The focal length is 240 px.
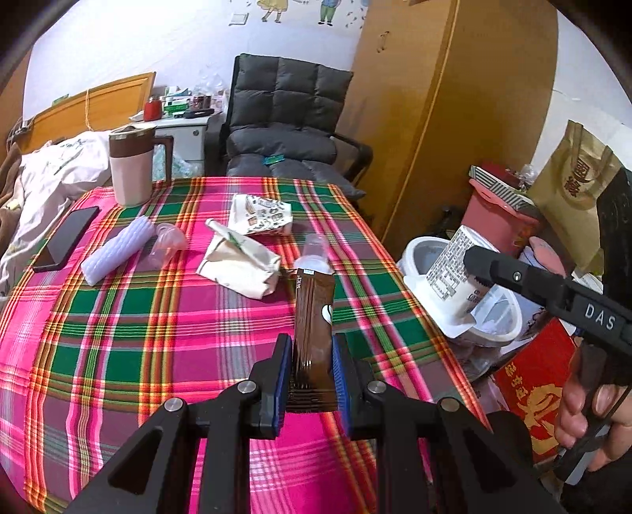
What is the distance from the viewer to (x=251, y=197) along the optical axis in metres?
0.308

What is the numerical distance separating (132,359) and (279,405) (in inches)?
6.56

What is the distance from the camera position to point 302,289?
0.145 meters

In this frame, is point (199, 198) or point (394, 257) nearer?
point (199, 198)

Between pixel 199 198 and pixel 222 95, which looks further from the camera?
pixel 222 95

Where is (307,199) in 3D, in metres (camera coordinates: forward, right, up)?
(0.434, -0.011, 0.143)

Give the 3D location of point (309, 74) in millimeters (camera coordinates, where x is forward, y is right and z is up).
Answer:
(631, -14, 707)

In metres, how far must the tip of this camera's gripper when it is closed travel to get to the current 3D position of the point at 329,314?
0.017

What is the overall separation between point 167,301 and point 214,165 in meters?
0.560

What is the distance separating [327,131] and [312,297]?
0.906m

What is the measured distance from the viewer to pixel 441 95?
17.06 inches

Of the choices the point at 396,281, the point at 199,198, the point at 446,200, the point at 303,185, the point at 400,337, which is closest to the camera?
the point at 400,337

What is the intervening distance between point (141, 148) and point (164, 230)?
18.0 centimetres

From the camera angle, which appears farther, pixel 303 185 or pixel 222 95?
pixel 222 95

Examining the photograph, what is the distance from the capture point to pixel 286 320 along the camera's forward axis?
22.5cm

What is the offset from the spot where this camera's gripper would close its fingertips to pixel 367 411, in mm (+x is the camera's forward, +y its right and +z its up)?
(-60, 18, -10)

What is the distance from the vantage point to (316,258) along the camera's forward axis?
0.302 metres

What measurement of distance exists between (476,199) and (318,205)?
0.533m

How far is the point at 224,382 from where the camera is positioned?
167 mm

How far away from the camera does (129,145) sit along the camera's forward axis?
250 millimetres

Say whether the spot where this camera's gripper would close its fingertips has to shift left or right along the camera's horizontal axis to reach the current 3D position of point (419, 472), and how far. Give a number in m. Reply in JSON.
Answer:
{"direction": "right", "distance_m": 0.026}

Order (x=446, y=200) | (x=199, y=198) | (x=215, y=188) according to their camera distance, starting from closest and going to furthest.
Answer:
(x=199, y=198) < (x=215, y=188) < (x=446, y=200)

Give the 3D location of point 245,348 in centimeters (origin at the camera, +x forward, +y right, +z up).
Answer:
(19.4, -5.8, -6.1)

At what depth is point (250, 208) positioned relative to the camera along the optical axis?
1.017 ft

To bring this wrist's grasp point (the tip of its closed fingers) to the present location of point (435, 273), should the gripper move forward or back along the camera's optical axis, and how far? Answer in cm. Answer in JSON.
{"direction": "forward", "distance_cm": 3.0}

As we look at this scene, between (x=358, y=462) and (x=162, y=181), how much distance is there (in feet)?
1.746

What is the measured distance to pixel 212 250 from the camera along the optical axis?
23.7 centimetres
